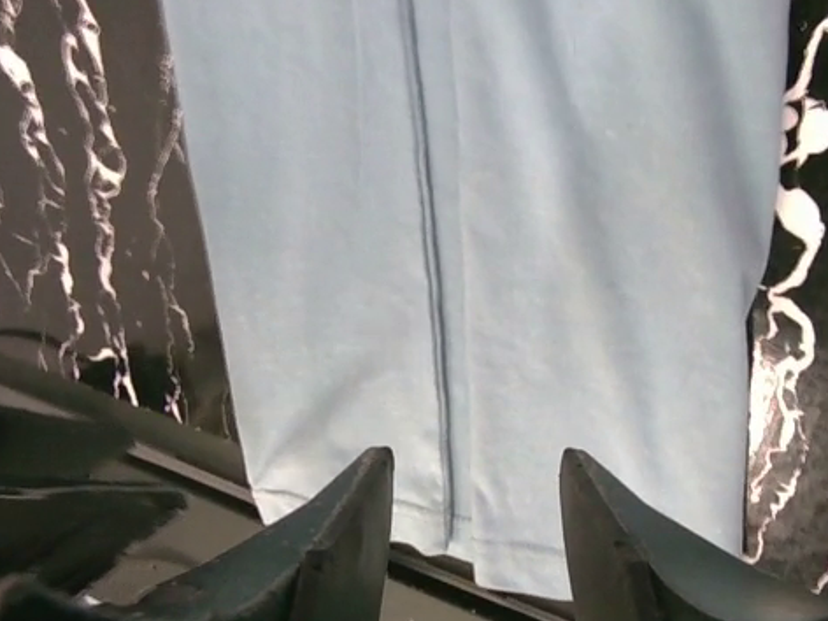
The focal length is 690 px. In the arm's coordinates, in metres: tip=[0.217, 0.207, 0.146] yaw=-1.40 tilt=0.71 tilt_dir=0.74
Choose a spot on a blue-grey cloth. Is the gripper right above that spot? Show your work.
Blue-grey cloth: at (485, 164)
Spot straight below the gripper: (626, 329)
Offset right in the image ≈ -0.058 m
Offset up in the image ≈ 0.062 m
Image right, in the arm's axes = (cos(yaw), sin(yaw)) = (cos(-1.40), sin(-1.40)) = (0.170, -0.985)
Image up, in the arm's axes = (-sin(yaw), cos(yaw)) = (0.985, 0.170)
Move = offset right × image right + offset up × image up = -0.058 × (0.170, -0.985) + 0.062 × (0.985, 0.170) = (0.051, 0.068) m
New position = tip + move = (0.217, 0.207) + (0.051, 0.068) = (0.268, 0.275) m
Distance to move = √(0.051² + 0.068²) = 0.085 m
Lined up (within 0.02 m)? 0.085 ≥ 0.02, so no
